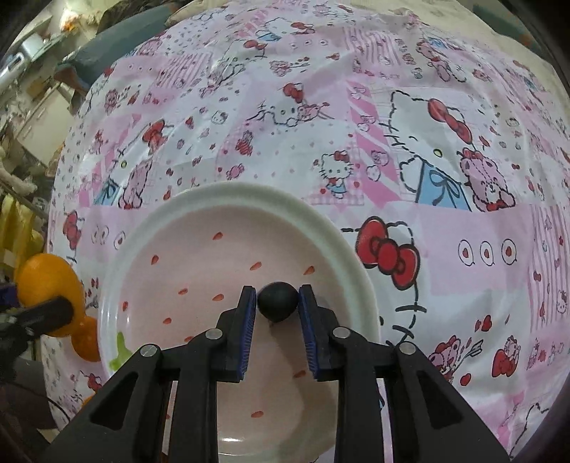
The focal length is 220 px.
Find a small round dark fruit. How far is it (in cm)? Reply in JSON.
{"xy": [278, 301], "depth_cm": 11.4}
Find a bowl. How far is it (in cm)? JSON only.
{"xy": [249, 189], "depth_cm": 14.3}
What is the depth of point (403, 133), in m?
0.150
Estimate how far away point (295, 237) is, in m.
0.134
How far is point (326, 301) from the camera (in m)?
0.120
